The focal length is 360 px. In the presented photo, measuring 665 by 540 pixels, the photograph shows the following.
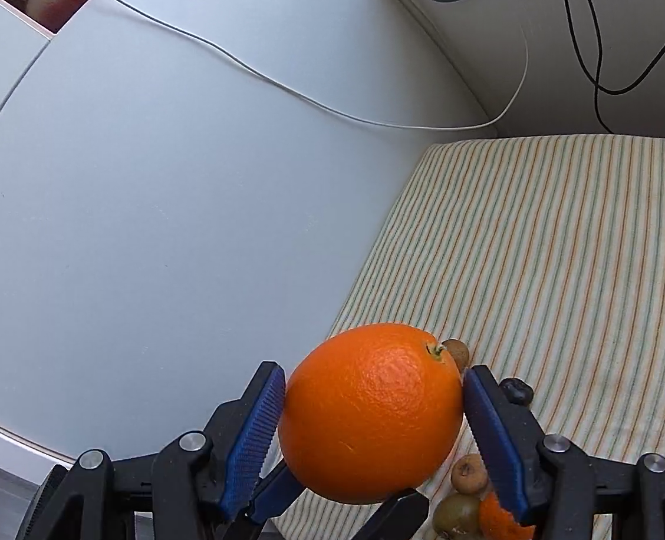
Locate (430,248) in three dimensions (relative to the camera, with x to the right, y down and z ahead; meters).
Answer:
(0.091, -0.021, 0.331)

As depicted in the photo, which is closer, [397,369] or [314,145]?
[397,369]

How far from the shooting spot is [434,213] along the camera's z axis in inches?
13.79

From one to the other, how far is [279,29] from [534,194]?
0.28 metres

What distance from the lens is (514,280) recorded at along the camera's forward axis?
0.25 metres

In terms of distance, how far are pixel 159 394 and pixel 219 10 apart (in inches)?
13.83

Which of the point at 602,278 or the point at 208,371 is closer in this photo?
the point at 602,278

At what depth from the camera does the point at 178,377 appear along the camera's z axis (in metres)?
0.29

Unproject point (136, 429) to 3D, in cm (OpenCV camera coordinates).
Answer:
(-18.1, 14.1, 27.3)

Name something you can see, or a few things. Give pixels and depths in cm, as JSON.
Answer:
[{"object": "white cabinet wall", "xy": [131, 202], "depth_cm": 25.7}, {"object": "orange", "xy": [373, 414], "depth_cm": 9.7}]

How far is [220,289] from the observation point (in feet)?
1.02

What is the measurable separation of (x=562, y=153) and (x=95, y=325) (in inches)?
16.58

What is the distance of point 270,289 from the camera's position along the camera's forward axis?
13.36 inches

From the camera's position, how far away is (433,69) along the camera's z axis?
0.41 meters

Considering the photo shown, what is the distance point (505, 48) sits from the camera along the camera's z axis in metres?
0.35

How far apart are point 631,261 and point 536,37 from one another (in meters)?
0.29

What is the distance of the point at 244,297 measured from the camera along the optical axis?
32.5 centimetres

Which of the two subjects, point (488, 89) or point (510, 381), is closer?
point (510, 381)
